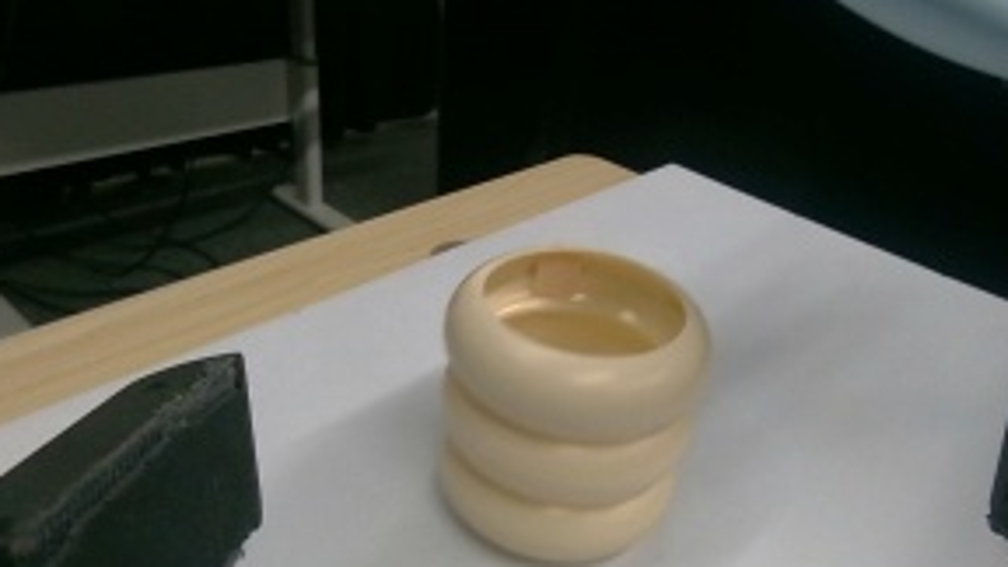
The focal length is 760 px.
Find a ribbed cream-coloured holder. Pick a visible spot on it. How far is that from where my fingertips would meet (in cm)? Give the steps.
Where the fingertips would meet: at (621, 383), depth ≈ 11.4 cm
Ribbed cream-coloured holder: at (575, 334), depth ≈ 32.9 cm
Forward = object depth − fingertip depth = 32.9 − 11.4 = 21.5 cm
Right of the fingertips ≈ -0.1 cm
Down from the fingertips ≈ -0.7 cm
Straight-line distance = √(forward² + right² + down²) = √(21.5² + (-0.1)² + (-0.7)²) = 21.5 cm
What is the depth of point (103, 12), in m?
1.427
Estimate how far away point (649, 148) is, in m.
1.319
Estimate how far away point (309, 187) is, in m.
1.863
